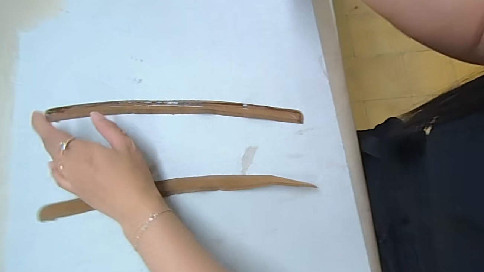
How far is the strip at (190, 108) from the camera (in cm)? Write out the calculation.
Edges: (45, 111), (302, 113)
True span ≈ 32.4 cm
Span in the image = √((302 − 45)² + (113 − 111)²) = 257 px
Focal length ≈ 280 px
Depth = focal length × true span / span in the image = 280 × 32.4 / 257 = 35.3 cm
